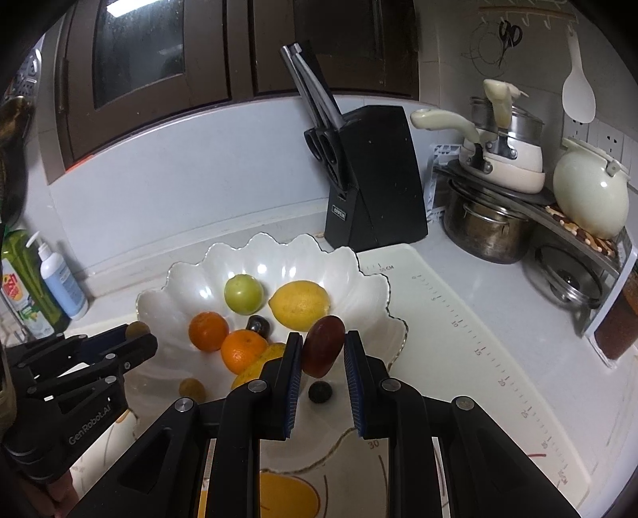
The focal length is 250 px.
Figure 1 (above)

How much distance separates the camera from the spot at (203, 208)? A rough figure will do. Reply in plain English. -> Around 366mm.
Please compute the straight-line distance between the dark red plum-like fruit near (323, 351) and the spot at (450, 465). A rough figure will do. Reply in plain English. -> I'd say 79mm.
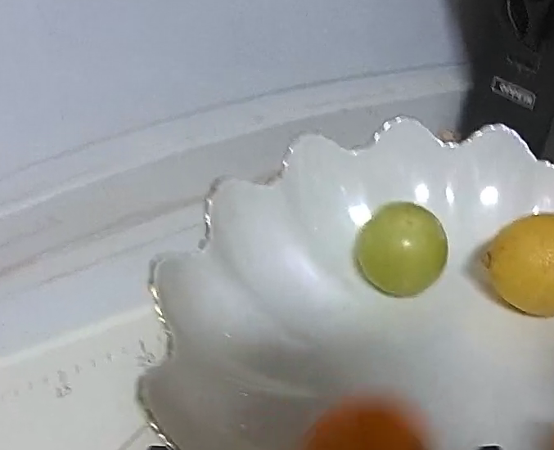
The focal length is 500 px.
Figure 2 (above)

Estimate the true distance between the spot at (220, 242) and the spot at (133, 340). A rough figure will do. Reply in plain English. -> Somewhere around 81mm.
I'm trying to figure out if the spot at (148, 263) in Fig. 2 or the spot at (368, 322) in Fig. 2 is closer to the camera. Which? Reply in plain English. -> The spot at (368, 322) in Fig. 2 is closer.
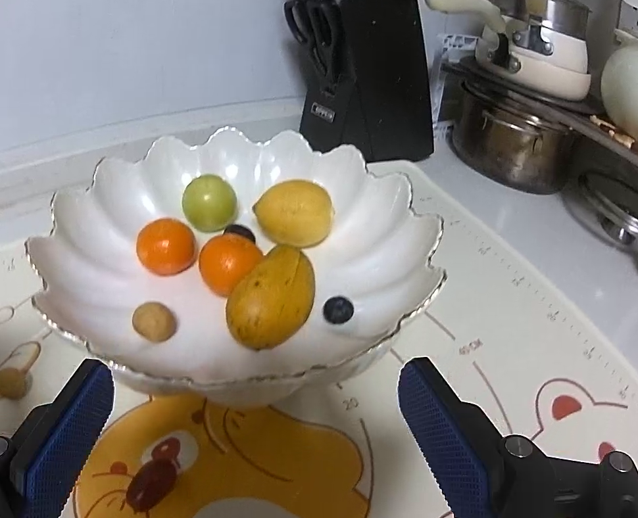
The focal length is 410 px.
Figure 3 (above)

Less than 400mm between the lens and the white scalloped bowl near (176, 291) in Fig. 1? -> Yes.
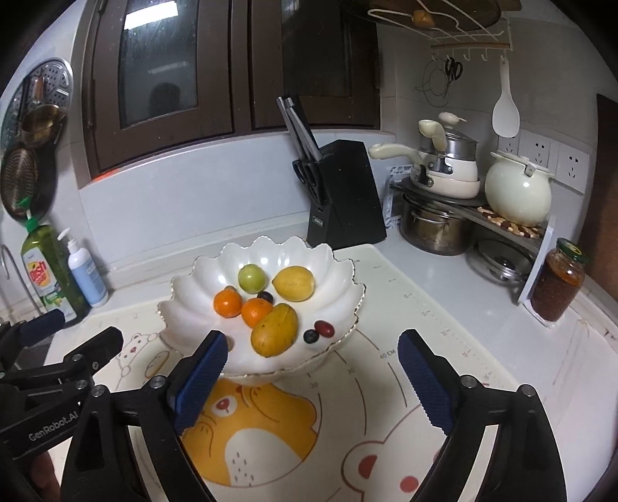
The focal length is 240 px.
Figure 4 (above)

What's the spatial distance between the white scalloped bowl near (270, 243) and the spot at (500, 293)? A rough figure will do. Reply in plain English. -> Close to 472mm.
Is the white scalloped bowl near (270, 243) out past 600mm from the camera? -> No.
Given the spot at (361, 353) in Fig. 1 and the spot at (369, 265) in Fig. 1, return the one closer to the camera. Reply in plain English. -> The closer one is the spot at (361, 353) in Fig. 1.
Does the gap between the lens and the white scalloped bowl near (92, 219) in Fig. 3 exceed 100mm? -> Yes.
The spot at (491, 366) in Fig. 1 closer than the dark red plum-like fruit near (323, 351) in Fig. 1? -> No.
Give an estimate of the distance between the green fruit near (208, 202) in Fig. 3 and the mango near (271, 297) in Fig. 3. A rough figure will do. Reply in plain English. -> About 129mm, straight-line.
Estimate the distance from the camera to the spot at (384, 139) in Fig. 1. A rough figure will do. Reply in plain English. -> It's about 280mm away.
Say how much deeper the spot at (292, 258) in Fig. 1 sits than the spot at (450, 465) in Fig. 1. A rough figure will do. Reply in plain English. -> Roughly 263mm.
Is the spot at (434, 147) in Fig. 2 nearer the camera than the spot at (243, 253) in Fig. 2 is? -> No.
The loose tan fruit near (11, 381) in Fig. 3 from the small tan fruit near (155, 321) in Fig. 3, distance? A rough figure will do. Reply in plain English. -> That's roughly 106mm.
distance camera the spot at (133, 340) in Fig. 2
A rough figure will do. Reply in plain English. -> That's 267mm.
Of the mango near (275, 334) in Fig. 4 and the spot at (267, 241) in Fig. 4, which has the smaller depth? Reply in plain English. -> Pretty sure it's the mango near (275, 334) in Fig. 4.
